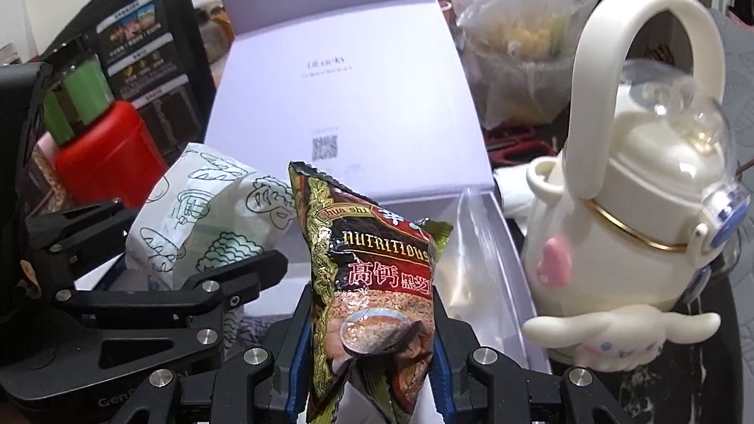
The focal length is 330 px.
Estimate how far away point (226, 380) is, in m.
0.066
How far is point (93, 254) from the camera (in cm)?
11.4
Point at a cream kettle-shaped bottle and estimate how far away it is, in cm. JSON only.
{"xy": [633, 210], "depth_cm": 8.3}
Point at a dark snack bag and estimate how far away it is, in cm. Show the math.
Pixel: (372, 260)
Endpoints: (313, 301), (431, 293)
Apparent size = √((431 - 313)² + (301 - 293)²) = 118 px
Actual size ≈ 3.5 cm
Depth = focal length × actual size / apparent size = 330 × 3.5 / 118 = 9.8 cm
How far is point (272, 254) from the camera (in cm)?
14.5
